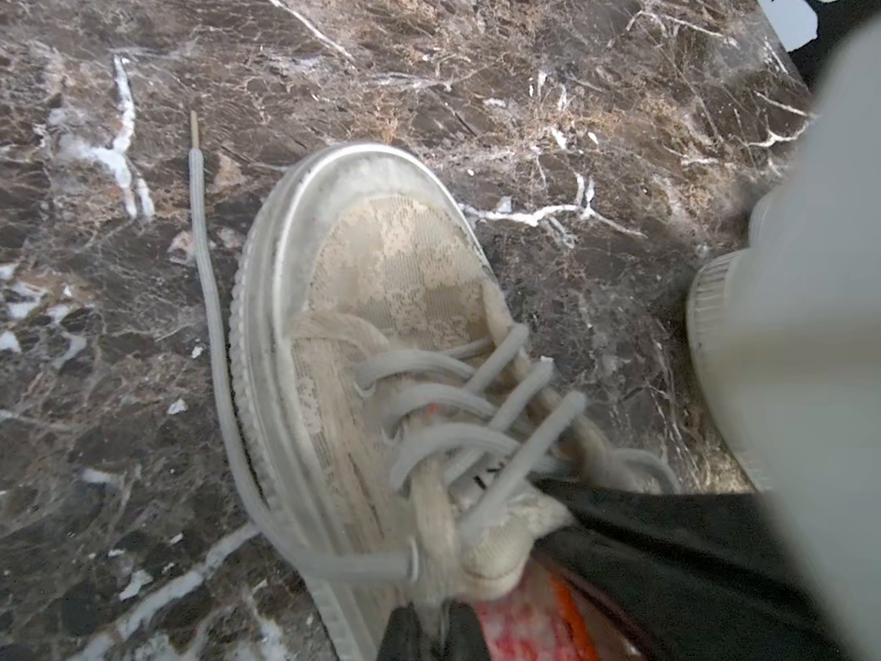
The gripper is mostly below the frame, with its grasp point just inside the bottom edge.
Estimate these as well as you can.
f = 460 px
Q1. Follow the gripper's pointing line: does it get within 5 cm of the shoe located at (403, 415)?
A1. yes

Q2. From the fingertips, how far forward (along the gripper axis) is the shoe located at (403, 415)?
A2. 3.2 cm

